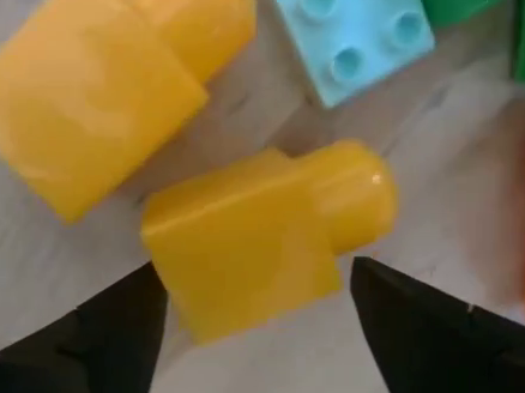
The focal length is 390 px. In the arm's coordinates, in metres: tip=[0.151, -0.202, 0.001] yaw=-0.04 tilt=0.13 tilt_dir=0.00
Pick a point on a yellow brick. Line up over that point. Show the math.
Yellow brick: pixel (261, 235)
Spot straight below the gripper: (258, 270)
Gap right in the image ≈ -0.004 m
Gap up in the image ≈ 0.020 m
Image right, in the arm's axes = (cos(yaw), sin(yaw)) = (cos(-0.04), sin(-0.04)) = (0.999, -0.040)
Image up, in the arm's axes = (-sin(yaw), cos(yaw)) = (0.040, 0.999)
Move = gap right × image right + gap up × image up = -0.004 × (0.999, -0.040) + 0.020 × (0.040, 0.999) = (-0.003, 0.020) m
Target = tip + move = (0.151, -0.202) + (-0.003, 0.020) = (0.148, -0.182) m
Length of the move = √((-0.003)² + 0.020²) = 0.02022 m
Lined up to begin with (within 0.02 m)? 0.02022 ≥ 0.02, so no
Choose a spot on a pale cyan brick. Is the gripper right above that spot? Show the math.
Pale cyan brick: pixel (351, 31)
Spot straight below the gripper: (258, 270)
Gap right in the image ≈ 0.025 m
Gap up in the image ≈ 0.063 m
Image right, in the arm's axes = (cos(yaw), sin(yaw)) = (cos(-0.04), sin(-0.04)) = (0.999, -0.040)
Image up, in the arm's axes = (-sin(yaw), cos(yaw)) = (0.040, 0.999)
Move = gap right × image right + gap up × image up = 0.025 × (0.999, -0.040) + 0.063 × (0.040, 0.999) = (0.027, 0.062) m
Target = tip + move = (0.151, -0.202) + (0.027, 0.062) = (0.178, -0.140) m
Length of the move = √(0.027² + 0.062²) = 0.068 m
Lined up (within 0.02 m)? 0.068 ≥ 0.02, so no
